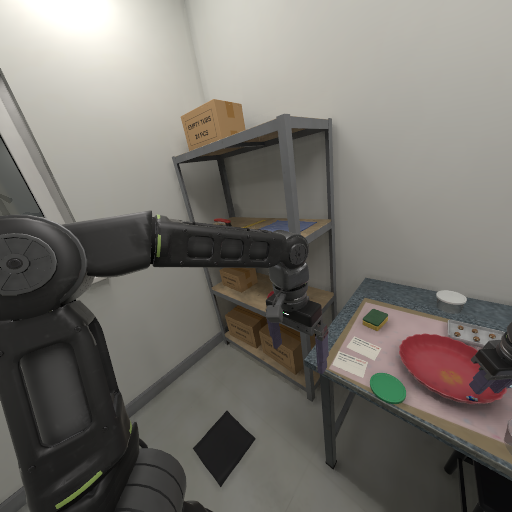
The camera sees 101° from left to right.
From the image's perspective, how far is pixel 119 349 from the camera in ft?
4.465

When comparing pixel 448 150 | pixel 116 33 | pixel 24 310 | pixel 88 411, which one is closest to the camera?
pixel 24 310

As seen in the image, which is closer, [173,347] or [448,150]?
[448,150]

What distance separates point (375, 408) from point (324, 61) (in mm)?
1886

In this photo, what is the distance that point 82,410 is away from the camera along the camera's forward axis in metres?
0.209

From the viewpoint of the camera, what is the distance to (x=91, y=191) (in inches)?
45.12

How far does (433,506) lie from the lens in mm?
890

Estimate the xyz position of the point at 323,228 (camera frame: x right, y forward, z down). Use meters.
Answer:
(0.363, 1.128, -0.148)

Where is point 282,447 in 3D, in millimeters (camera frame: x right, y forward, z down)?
(147, 1163, 1061)

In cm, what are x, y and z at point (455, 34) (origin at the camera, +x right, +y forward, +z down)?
(66.8, 70.3, -74.2)

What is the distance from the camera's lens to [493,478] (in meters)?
0.659

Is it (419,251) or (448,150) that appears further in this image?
(419,251)

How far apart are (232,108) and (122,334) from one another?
1.531 m

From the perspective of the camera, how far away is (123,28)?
1.147 metres

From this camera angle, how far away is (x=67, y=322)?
0.660ft

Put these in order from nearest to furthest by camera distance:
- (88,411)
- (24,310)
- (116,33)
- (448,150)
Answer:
(24,310) < (88,411) < (448,150) < (116,33)

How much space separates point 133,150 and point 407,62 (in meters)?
1.396

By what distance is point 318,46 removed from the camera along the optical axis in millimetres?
967

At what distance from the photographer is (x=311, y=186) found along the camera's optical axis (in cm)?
124.8

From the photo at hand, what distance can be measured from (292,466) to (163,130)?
2081 mm

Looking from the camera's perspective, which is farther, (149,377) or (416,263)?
(149,377)

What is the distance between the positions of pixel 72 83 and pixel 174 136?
0.526 metres

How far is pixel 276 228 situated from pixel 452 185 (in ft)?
2.552
